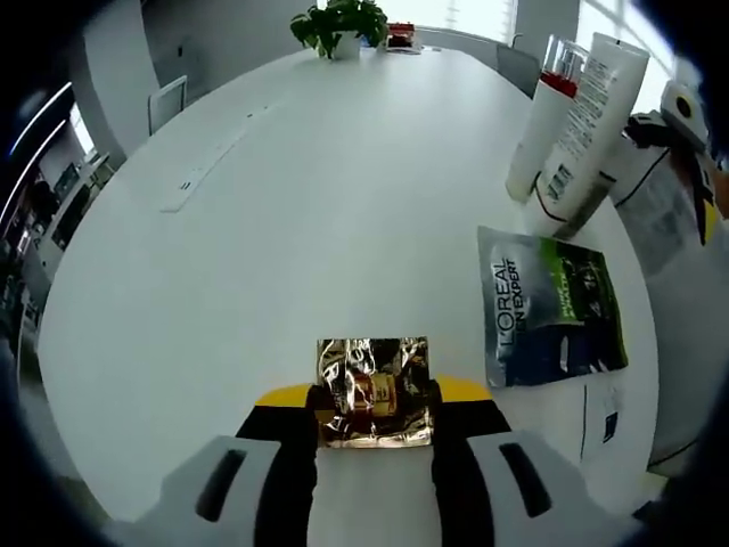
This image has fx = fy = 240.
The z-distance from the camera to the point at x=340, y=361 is 122 millimetres.
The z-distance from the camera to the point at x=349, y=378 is 115 millimetres.
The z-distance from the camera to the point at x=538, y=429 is 97 millimetres.
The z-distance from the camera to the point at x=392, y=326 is 137 millimetres.
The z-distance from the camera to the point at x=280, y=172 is 217 millimetres.
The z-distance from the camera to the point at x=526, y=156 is 157 millimetres.
